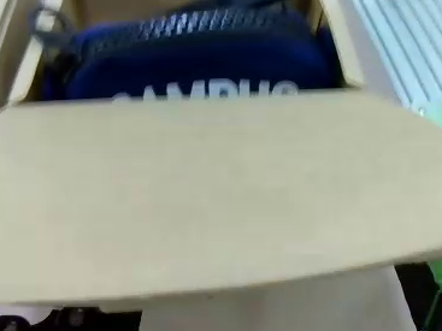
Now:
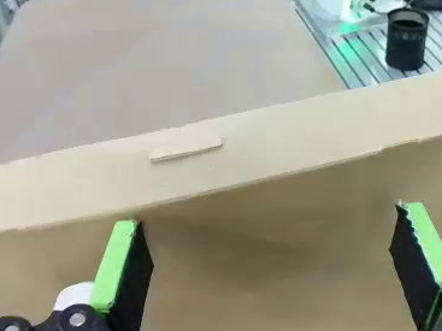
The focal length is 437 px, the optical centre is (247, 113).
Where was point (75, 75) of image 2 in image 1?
out of view
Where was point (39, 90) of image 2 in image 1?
out of view
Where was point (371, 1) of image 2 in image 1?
out of view
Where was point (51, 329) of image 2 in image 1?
on the gripper
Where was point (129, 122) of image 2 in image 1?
out of view
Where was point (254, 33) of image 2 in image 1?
out of view
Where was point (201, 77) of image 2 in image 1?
out of view
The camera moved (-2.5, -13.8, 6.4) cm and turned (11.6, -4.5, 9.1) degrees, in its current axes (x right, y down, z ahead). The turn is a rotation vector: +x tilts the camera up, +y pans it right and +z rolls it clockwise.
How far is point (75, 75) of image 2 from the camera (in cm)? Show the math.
Match in image 1: out of view, so can't triangulate
Depth ≈ 68.1 cm
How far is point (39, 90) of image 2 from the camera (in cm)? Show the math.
Match in image 1: out of view, so can't triangulate
Depth ≈ 66.4 cm
